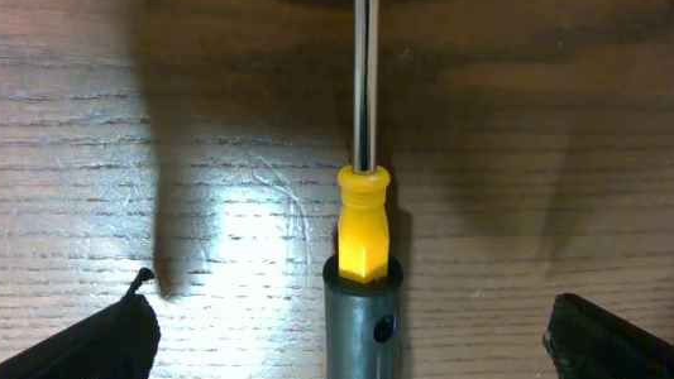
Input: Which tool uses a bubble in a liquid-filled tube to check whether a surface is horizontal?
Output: A spirit level
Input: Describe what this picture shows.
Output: A screwdriver with a yellow and dark grey handle lies on a brown wooden surface, with dark gripper tips at the lower left and right edges.
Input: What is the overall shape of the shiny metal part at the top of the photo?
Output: A long, thin, straight rod
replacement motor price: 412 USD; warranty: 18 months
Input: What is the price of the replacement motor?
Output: 412 USD
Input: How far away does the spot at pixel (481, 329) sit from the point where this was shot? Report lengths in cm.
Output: It's about 11 centimeters away.
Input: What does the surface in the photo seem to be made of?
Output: It seems to be made of dark brown wood with a visible grain.
